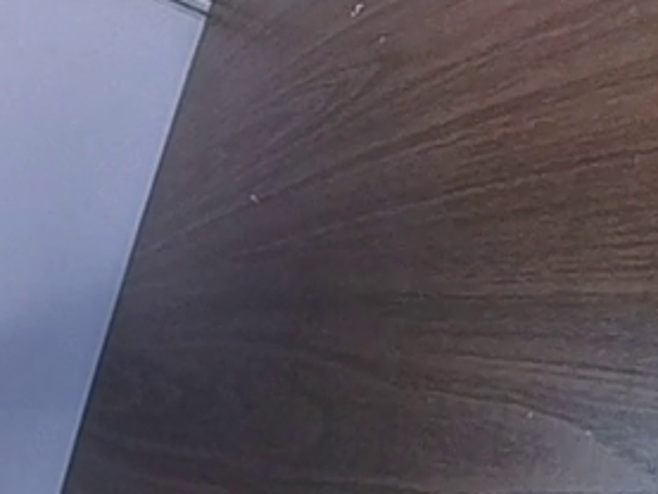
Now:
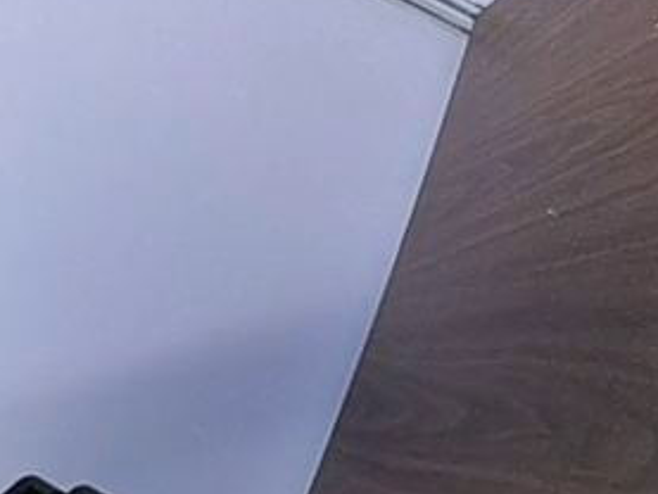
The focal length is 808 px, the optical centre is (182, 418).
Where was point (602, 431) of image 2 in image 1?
[283, 410]
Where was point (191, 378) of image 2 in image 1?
out of view
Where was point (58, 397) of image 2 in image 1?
out of view
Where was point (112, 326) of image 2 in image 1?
out of view
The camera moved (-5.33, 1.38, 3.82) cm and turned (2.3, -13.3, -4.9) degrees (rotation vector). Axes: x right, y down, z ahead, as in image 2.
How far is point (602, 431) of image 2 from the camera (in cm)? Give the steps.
In image 1: (283, 410)
Lens distortion: too large to triangulate
Depth by eye ≈ 33.7 cm
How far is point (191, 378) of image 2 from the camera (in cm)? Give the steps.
In image 1: out of view, so can't triangulate
Depth by eye ≈ 77.2 cm
